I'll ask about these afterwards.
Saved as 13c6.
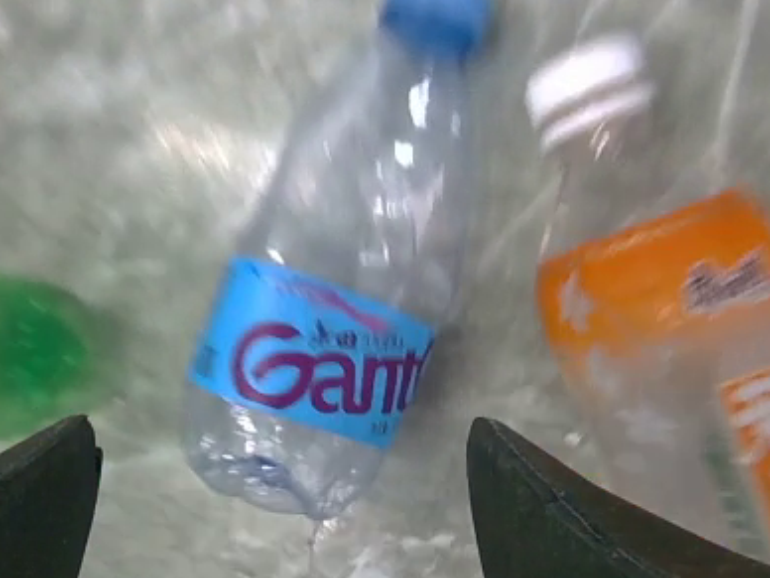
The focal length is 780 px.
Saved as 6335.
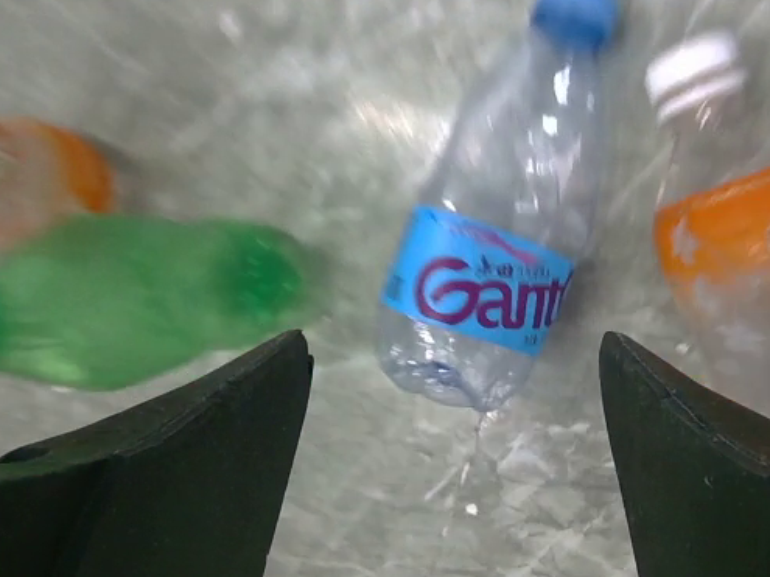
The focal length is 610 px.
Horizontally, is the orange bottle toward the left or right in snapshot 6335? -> right
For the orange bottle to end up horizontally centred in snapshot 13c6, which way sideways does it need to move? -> left
